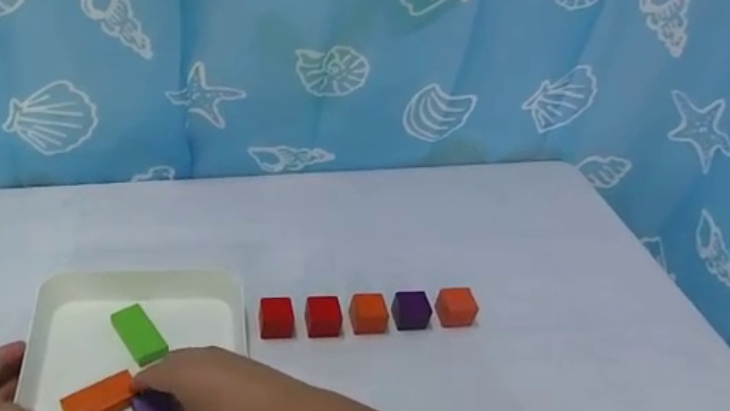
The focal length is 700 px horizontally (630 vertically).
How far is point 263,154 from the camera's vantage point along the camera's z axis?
0.83 meters

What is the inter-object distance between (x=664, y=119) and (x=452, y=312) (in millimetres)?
399

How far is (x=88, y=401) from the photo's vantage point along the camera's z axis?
560 millimetres

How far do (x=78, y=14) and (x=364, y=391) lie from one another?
46.7cm

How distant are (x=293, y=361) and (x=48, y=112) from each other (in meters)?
0.38

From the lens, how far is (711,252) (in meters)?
0.84

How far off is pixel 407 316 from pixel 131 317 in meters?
0.26

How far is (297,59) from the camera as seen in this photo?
0.72m

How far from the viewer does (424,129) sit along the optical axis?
33.54 inches

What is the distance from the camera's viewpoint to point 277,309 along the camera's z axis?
66.8 cm

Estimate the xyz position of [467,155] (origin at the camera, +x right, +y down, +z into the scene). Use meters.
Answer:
(0.127, -0.072, 0.915)

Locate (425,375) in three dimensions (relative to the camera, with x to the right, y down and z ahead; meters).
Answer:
(0.052, 0.167, 0.660)

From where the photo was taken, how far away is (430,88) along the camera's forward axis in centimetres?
81.2

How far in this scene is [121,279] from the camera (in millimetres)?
662

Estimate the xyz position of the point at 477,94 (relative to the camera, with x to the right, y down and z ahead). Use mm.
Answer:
(130, -145, 840)

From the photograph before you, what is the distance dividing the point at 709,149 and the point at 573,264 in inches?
8.87

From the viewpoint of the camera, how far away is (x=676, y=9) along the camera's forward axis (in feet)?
2.66

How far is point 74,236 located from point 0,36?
0.773 feet
